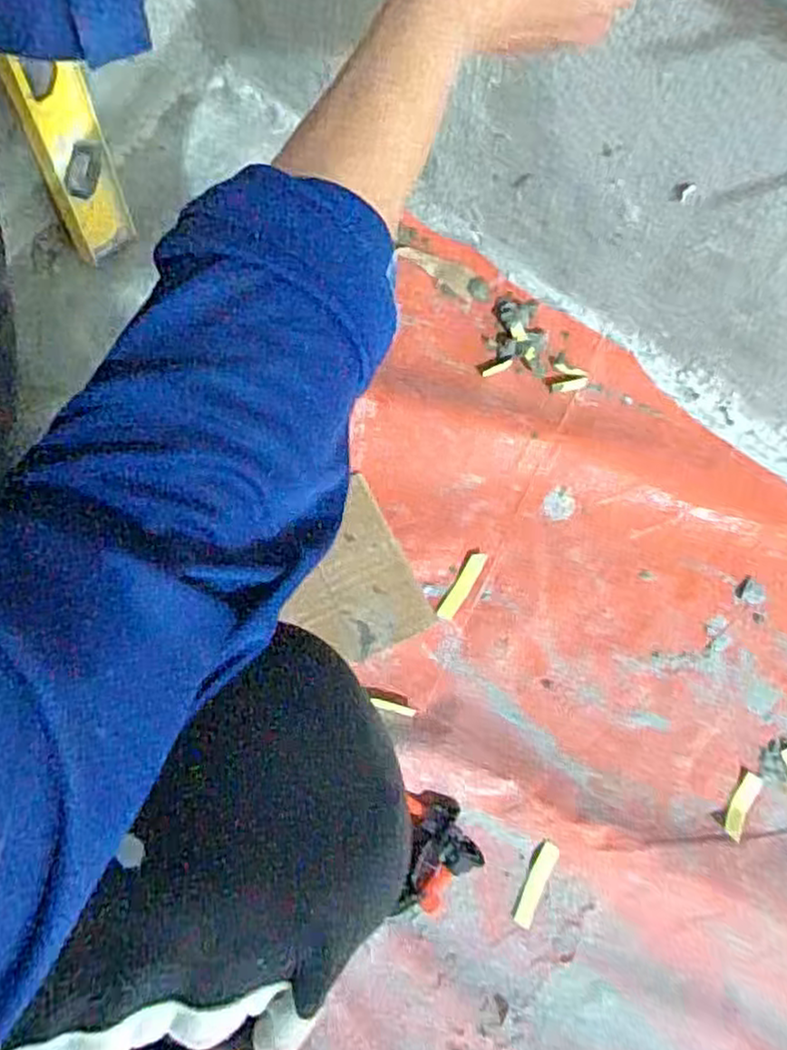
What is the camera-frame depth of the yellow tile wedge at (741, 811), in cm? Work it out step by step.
Edges: (754, 773), (728, 836)
Real size parallel to the image plane: about 5.0 cm
Apparent size = sqrt((754 - 728)^2 + (836 - 773)^2) = 68 px
Focal length: about 730 px
Distance = focal length * real size / apparent size = 730 * 5.0 / 68 = 53.7 cm
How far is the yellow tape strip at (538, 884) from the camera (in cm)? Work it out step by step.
Edges: (552, 842), (517, 926)
Real size parallel to the image plane: about 6.7 cm
Apparent size = sqrt((552 - 517)^2 + (926 - 842)^2) = 91 px
Distance = focal length * real size / apparent size = 730 * 6.7 / 91 = 53.7 cm
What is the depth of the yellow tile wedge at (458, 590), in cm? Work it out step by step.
Edges: (481, 552), (440, 620)
Real size parallel to the image plane: about 6.5 cm
Apparent size = sqrt((481 - 440)^2 + (620 - 552)^2) = 79 px
Distance = focal length * real size / apparent size = 730 * 6.5 / 79 = 60.1 cm
